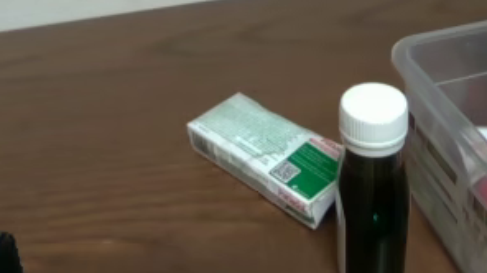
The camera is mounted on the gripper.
[request] If you swept your eyes up from the bottom edge of the picture, which of the bottle near (x=374, y=199) or the white cap near (x=374, y=106) would you come to first?
[A] the bottle [B] the white cap
[reply] A
[request] In an upside-down mirrored copy of this picture, flipped only top to bottom, which half holds the white cap near (x=374, y=106): right or left?
[A] right [B] left
[reply] A
[request] Pushing it toward the image centre, which direction does the white cap near (x=374, y=106) go: left or right?
[A] left [B] right
[reply] A
